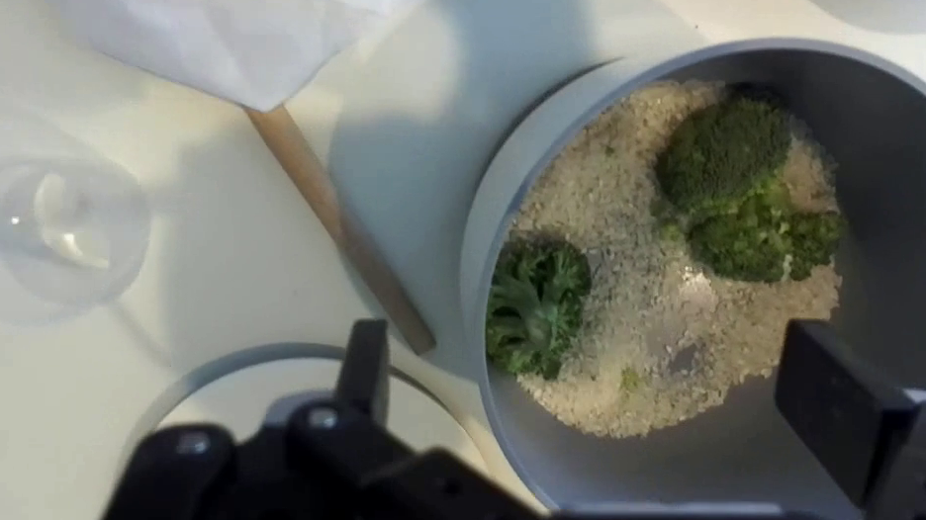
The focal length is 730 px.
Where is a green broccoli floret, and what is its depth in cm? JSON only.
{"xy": [539, 292], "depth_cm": 34.1}
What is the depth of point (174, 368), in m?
0.38
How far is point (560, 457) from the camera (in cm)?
32.5
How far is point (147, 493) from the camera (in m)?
0.10
